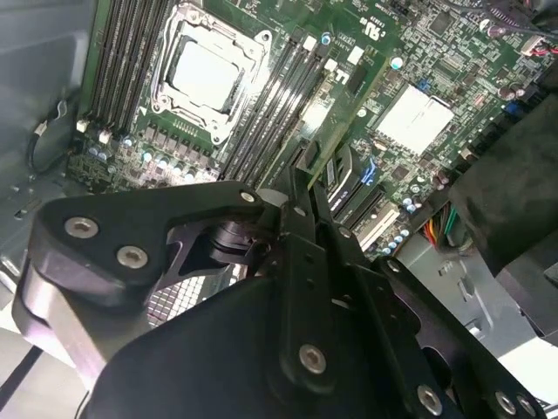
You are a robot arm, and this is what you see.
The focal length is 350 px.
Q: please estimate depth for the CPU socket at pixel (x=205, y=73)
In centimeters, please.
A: About 26.5 centimeters.
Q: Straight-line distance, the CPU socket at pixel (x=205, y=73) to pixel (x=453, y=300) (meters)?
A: About 0.257 meters.
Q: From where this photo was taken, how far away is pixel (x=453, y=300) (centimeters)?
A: About 26.0 centimeters.
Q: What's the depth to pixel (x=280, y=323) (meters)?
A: About 0.071 meters.
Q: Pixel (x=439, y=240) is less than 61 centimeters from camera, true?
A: Yes.
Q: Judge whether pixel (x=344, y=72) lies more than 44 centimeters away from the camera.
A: No.
